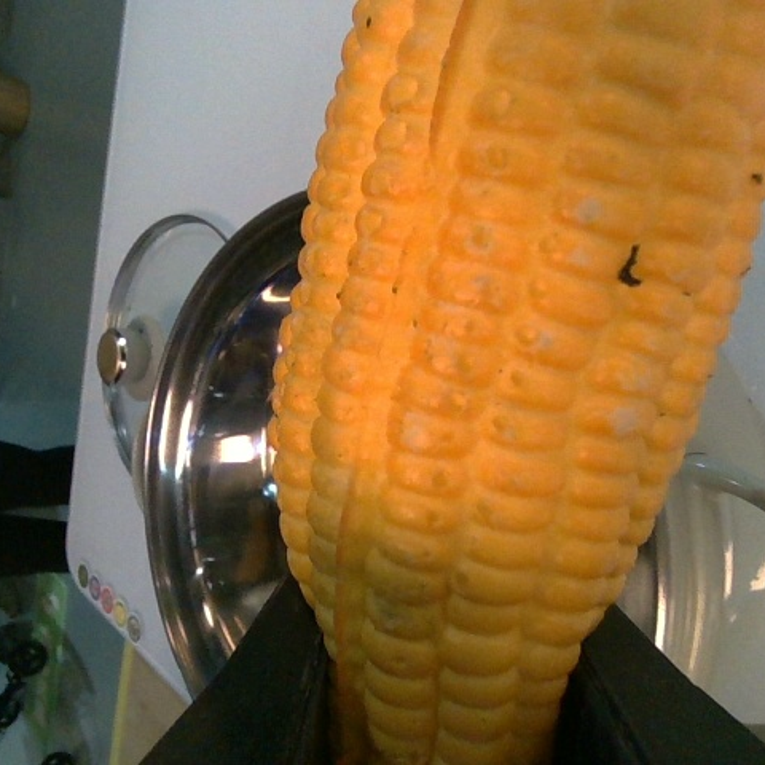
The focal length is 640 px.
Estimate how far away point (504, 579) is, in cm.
6.4
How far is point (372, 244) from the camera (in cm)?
6.7
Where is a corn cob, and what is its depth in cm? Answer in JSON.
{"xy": [534, 399], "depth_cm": 6.2}
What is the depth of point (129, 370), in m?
0.470
